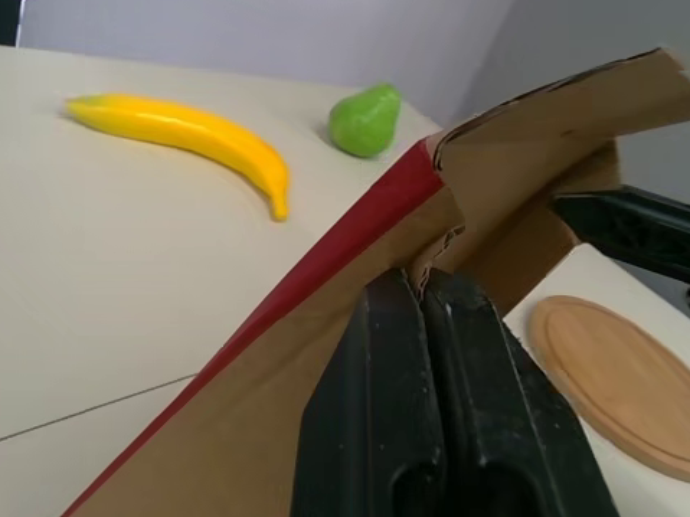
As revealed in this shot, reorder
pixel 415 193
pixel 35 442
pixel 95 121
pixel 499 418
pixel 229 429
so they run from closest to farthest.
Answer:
pixel 499 418
pixel 415 193
pixel 229 429
pixel 35 442
pixel 95 121

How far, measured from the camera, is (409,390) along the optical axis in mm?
63

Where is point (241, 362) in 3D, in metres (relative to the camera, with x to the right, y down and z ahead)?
(-0.021, 0.021, 0.118)

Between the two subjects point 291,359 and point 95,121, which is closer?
point 291,359

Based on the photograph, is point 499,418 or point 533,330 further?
point 533,330

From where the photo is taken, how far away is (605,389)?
45.7 centimetres

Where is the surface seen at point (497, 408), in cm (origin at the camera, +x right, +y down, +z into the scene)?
(1.7, 1.6, 6.3)

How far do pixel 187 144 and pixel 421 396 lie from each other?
0.470m

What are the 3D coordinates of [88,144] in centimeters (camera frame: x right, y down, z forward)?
(-20.0, -8.9, 44.8)

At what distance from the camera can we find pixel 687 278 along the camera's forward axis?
0.232 metres

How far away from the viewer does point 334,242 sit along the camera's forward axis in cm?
10.6

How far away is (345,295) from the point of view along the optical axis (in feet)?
0.337

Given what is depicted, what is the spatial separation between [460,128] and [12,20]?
2.414 feet

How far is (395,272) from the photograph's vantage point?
8.9 centimetres

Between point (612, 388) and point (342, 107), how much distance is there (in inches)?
15.10

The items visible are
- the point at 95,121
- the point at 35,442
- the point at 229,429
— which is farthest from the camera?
the point at 95,121

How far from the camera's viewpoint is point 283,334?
0.111 m

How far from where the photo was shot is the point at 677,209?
22.9cm

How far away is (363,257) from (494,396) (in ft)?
0.131

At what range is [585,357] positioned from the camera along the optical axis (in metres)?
0.484

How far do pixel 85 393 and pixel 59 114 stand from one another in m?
0.282

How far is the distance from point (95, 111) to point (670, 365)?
0.559 metres

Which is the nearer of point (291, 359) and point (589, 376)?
point (291, 359)
